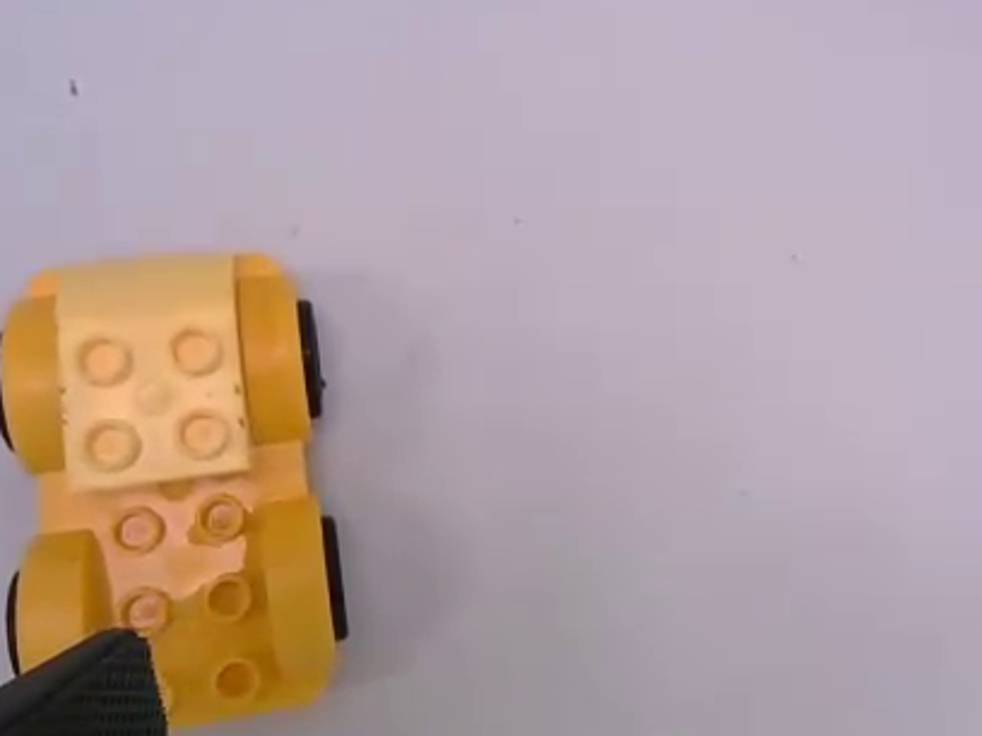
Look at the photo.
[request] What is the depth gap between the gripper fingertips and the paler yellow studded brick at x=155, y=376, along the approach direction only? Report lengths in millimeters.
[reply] Close to 85 mm.
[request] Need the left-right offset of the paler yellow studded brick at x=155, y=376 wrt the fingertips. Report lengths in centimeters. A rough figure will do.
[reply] 9 cm left, more or less.
